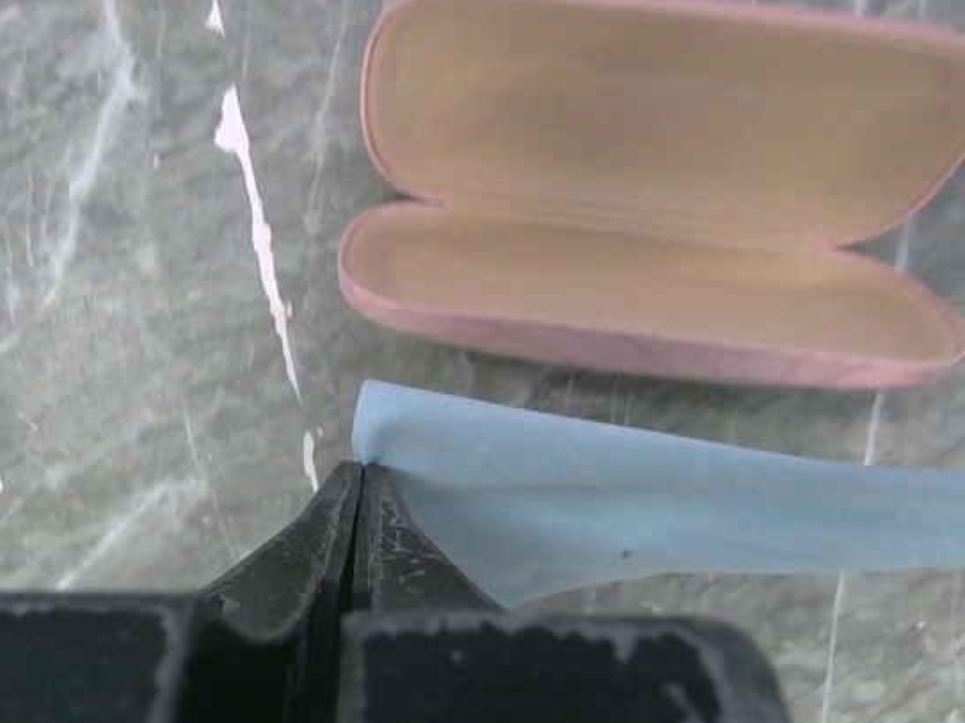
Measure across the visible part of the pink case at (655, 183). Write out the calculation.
Real size ≈ 15.6 cm
Edges: (373, 158), (916, 207)
Size in the image = √((916 - 373)² + (207 - 158)²) = 545 px
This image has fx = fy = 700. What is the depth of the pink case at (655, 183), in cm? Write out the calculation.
Distance = focal length × real size / size in the image = 700 × 15.6 / 545 = 20.0 cm
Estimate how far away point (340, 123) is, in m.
0.221
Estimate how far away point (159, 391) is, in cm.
22.0
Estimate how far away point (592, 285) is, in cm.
20.3
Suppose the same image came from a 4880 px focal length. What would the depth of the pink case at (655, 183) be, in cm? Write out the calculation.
Distance = focal length × real size / size in the image = 4880 × 15.6 / 545 = 139.7 cm
